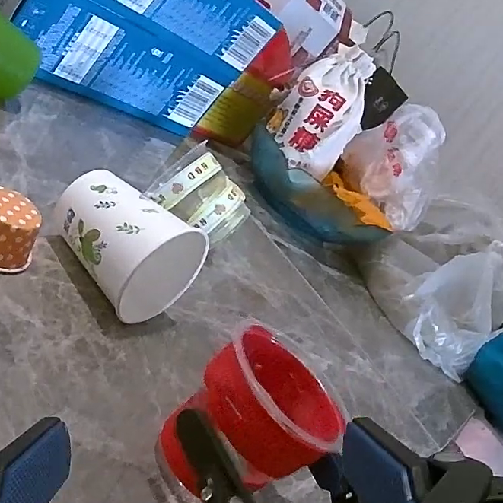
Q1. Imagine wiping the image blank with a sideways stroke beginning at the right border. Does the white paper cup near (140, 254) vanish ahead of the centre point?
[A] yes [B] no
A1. [B] no

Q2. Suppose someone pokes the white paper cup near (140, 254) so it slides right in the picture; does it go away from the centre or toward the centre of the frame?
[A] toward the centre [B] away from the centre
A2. [A] toward the centre

